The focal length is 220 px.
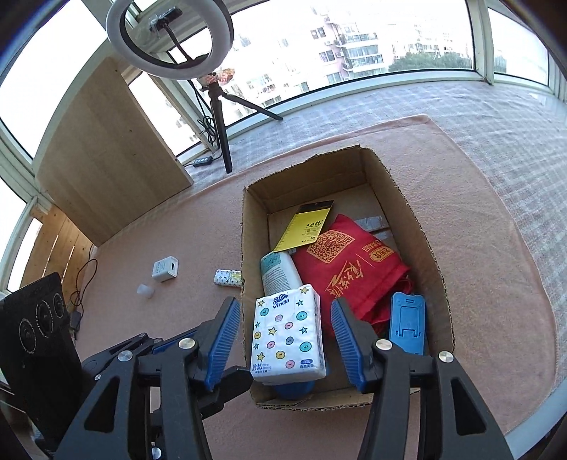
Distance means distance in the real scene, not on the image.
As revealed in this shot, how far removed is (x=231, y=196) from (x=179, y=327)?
0.245 meters

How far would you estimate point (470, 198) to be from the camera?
211mm

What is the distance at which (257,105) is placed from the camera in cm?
41.9

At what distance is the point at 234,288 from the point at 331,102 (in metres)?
0.479

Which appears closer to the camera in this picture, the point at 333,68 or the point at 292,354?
the point at 292,354

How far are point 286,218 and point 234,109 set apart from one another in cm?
39.5

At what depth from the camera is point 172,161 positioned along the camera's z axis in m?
0.430

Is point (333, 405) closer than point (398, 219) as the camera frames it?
Yes

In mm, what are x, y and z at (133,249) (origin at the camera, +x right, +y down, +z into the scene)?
(-392, 8, 471)

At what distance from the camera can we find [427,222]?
0.226 metres

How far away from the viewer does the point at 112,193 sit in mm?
469

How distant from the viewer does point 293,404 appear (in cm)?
14.3

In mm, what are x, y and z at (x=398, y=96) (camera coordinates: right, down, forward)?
(268, -354, 375)

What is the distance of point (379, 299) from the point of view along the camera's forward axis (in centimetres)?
17.3

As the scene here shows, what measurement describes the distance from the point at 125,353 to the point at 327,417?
20.1cm

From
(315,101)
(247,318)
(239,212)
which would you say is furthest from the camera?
(315,101)

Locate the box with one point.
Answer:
[429,244]

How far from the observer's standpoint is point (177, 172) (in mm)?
453
